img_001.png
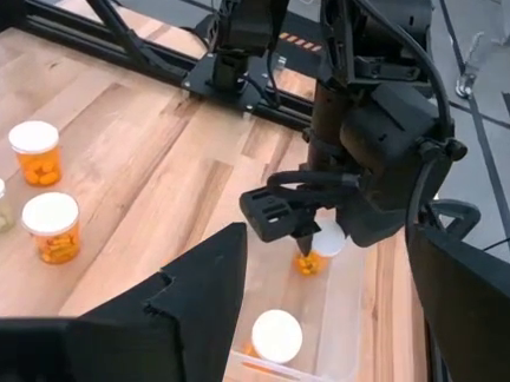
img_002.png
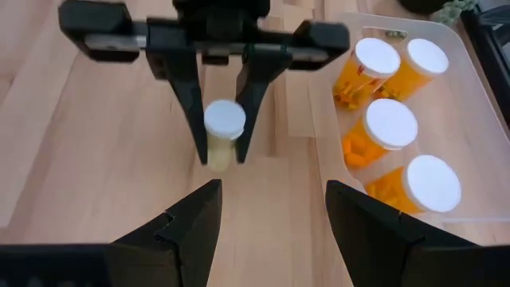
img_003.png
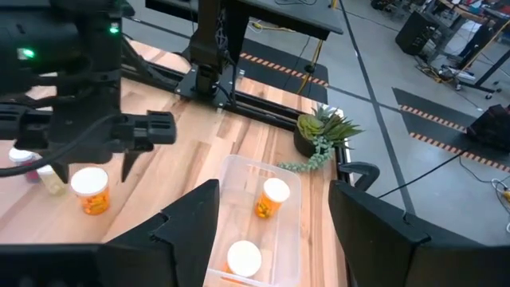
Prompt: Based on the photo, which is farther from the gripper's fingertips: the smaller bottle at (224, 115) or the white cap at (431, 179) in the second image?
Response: the white cap

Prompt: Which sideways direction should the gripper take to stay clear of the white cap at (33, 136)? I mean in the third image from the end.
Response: right

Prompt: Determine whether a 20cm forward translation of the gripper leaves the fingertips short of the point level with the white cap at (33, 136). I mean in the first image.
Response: yep

